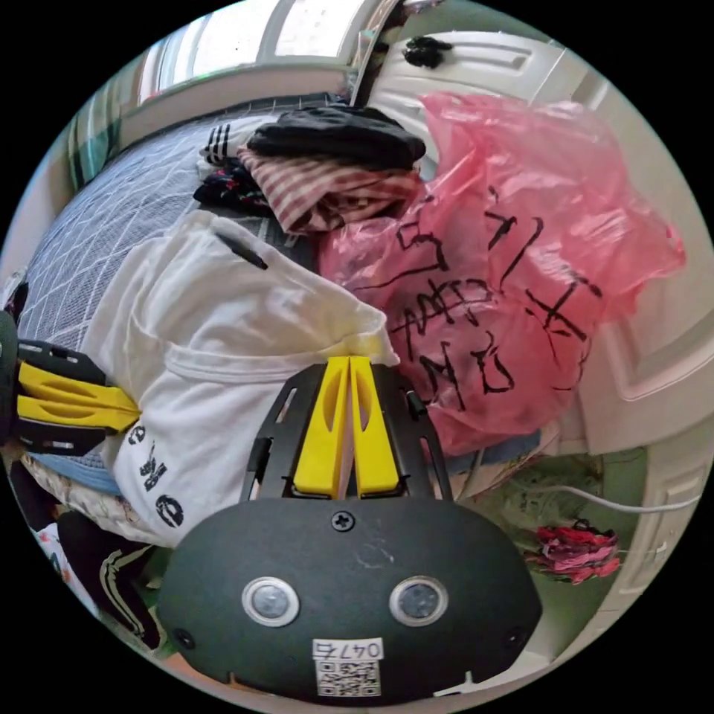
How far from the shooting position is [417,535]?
0.041 m

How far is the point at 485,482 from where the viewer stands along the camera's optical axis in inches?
8.21

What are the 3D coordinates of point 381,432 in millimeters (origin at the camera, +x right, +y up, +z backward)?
(9, -26, -75)

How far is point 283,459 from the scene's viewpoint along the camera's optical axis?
64mm

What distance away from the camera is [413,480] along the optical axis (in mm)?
59

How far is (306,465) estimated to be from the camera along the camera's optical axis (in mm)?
63

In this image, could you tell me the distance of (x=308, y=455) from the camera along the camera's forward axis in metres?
0.066

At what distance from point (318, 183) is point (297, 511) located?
285mm

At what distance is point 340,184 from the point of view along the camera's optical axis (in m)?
0.192

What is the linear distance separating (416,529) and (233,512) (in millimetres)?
49

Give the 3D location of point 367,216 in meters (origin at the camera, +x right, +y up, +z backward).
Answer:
(0.012, 0.187, -0.232)

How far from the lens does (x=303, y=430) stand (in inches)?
2.95

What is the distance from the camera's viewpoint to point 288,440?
0.232 feet

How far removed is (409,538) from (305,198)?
288 mm

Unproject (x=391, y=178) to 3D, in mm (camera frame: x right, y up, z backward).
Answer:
(44, 238, -208)
